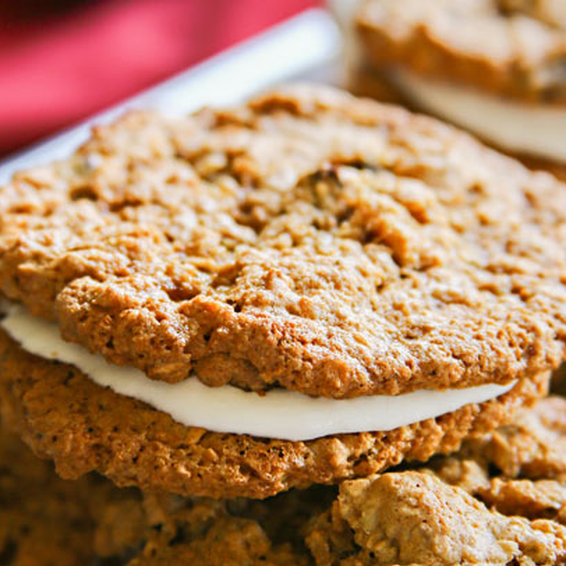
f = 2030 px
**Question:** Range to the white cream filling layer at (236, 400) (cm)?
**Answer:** 24.4 cm

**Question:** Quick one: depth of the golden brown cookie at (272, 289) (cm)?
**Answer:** 24.8 cm

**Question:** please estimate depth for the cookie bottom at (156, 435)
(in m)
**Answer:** 0.244 m

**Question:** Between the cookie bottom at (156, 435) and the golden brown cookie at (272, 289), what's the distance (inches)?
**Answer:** 0.9 in

